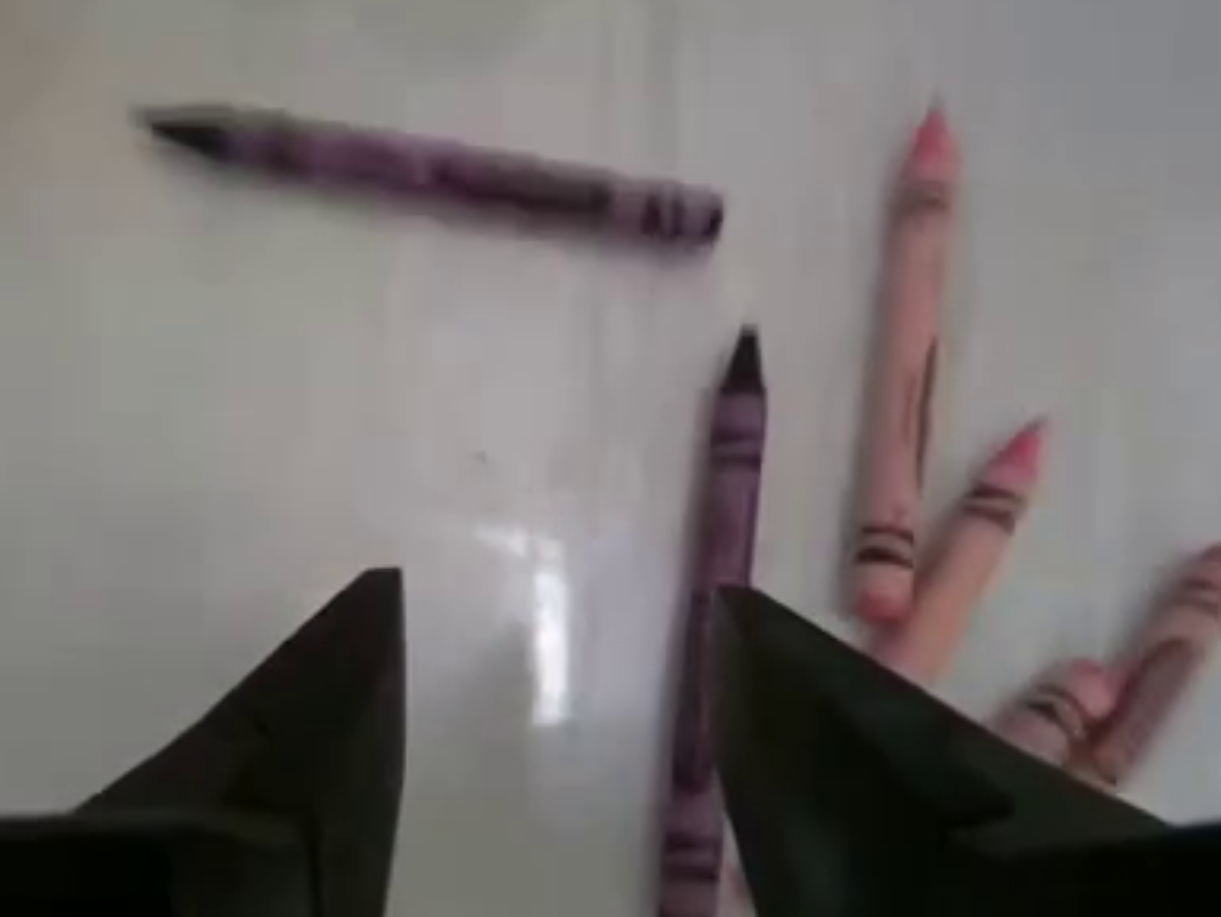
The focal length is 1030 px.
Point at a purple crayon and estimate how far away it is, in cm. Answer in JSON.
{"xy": [410, 166], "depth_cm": 16.3}
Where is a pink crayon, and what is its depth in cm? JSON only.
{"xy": [924, 191], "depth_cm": 17.9}
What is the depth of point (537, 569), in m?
0.152
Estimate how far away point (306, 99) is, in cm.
16.8
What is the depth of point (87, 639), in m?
0.138
